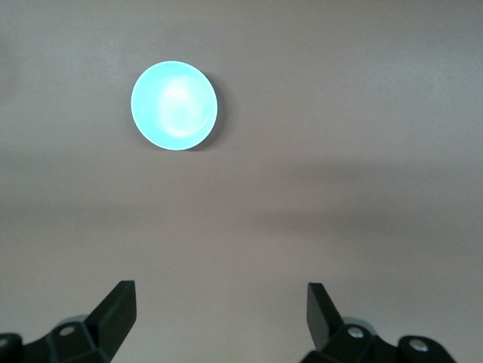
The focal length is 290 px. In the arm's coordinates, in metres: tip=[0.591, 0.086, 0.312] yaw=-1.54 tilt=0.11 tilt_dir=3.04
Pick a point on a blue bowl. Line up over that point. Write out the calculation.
Blue bowl: at (176, 106)
Spot straight below the gripper: (237, 176)
Gap right in the picture ≈ -0.090 m
Gap up in the picture ≈ 0.111 m
Picture right, in the arm's axes = (cos(yaw), sin(yaw)) = (cos(-1.54), sin(-1.54)) = (0.031, -1.000)
Picture up, in the arm's axes = (-sin(yaw), cos(yaw)) = (1.000, 0.031)
Move = gap right × picture right + gap up × picture up = -0.090 × (0.031, -1.000) + 0.111 × (1.000, 0.031) = (0.108, 0.093) m
New position = tip + move = (0.591, 0.086) + (0.108, 0.093) = (0.699, 0.179) m
Length of the move = √(0.108² + 0.093²) = 0.143 m
Already lined up (within 0.02 m)? 0.143 ≥ 0.02, so no
